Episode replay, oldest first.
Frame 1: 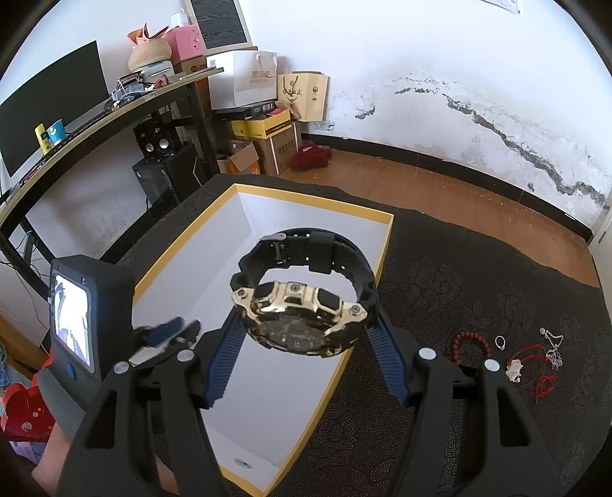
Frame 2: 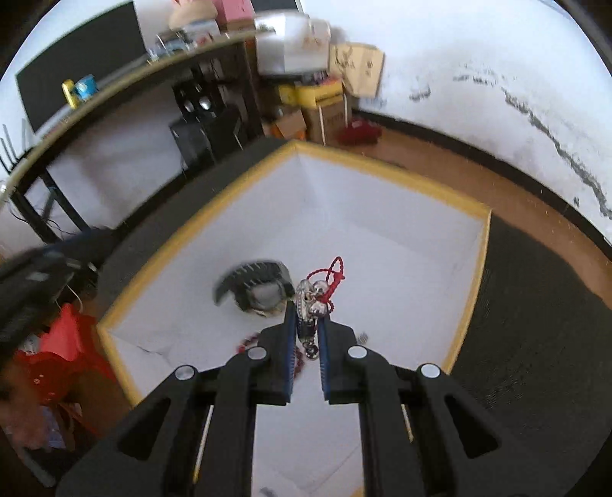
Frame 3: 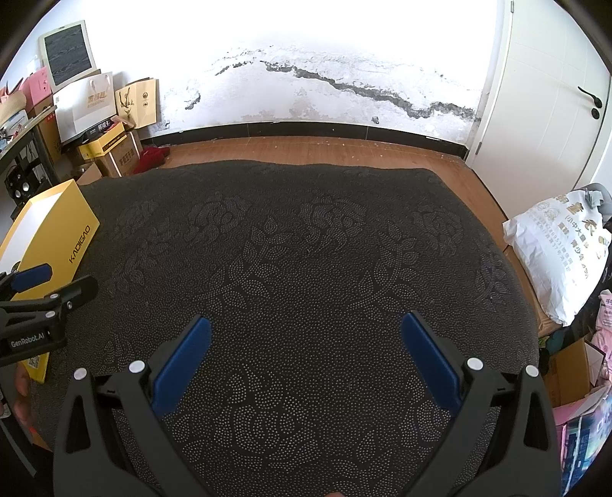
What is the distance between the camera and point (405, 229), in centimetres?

30.4

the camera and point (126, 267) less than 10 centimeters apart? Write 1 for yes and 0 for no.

0

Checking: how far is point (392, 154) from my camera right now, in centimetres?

134.4

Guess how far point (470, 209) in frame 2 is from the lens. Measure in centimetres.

18.2

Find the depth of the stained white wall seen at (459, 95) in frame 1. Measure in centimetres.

90.4

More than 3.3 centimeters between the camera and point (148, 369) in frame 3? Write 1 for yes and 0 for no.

1

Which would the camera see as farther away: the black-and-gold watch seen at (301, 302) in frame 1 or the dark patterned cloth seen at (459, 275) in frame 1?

dark patterned cloth

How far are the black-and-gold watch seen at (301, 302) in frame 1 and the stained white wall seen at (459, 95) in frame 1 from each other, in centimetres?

149.4

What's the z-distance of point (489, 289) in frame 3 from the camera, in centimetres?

24.3

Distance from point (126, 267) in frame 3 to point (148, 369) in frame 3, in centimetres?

27.2

